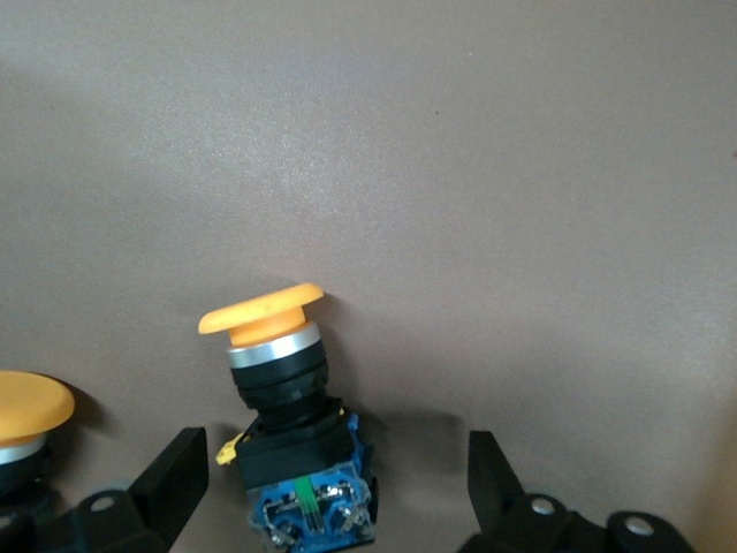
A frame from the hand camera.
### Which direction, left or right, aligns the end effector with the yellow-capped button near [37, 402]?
Left

